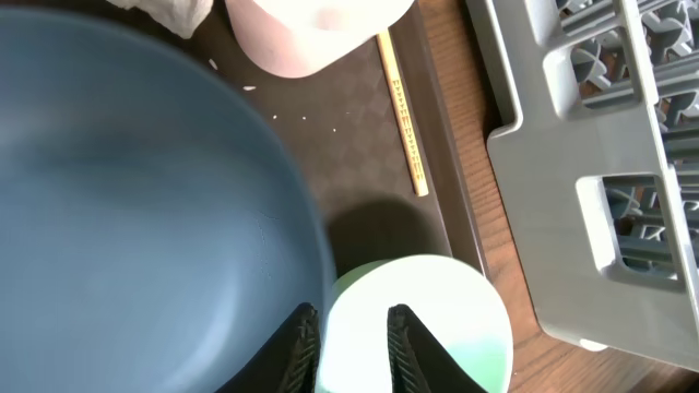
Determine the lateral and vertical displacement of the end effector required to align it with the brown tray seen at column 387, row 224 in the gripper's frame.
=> right 2.2 centimetres and down 4.0 centimetres
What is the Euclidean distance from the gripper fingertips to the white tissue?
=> 16.3 centimetres
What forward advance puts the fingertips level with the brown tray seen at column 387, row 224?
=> 12.0 centimetres
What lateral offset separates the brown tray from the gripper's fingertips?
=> right 2.2 centimetres
